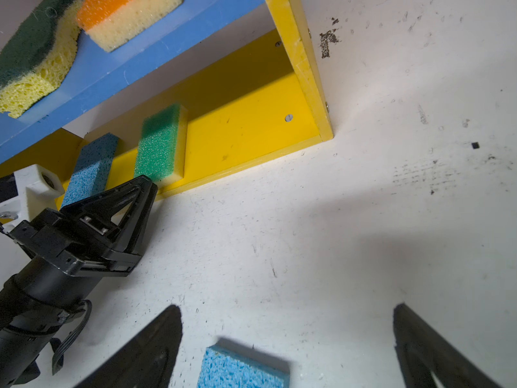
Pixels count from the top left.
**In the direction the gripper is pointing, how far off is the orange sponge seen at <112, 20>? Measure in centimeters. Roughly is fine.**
11 centimeters

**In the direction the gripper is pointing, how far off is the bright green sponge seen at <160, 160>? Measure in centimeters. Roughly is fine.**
21 centimeters

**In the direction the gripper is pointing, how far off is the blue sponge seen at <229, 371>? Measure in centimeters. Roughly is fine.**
3 centimeters

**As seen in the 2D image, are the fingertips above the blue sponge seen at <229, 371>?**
yep

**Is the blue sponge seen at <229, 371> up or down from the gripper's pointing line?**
down

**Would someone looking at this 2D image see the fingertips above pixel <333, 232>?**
nope

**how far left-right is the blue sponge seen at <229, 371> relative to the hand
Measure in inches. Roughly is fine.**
left 2 inches

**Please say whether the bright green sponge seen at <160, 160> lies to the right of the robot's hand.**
nope

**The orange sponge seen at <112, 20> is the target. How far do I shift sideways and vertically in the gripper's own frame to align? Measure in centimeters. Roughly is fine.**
left 11 centimeters, up 11 centimeters

